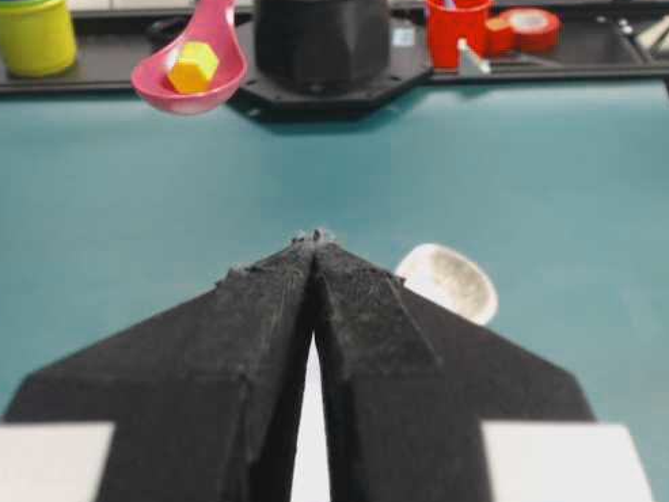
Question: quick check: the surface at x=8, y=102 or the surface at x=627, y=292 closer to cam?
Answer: The surface at x=627, y=292.

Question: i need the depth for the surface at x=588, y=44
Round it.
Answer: ~82 cm.

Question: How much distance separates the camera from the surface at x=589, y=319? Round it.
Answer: ~51 cm.

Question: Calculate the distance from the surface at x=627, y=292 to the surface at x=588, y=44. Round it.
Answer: ~38 cm.

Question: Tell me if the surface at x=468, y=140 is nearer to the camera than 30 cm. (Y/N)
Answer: N.

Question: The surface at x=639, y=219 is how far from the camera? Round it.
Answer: ~59 cm.

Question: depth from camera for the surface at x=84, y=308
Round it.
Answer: ~52 cm.

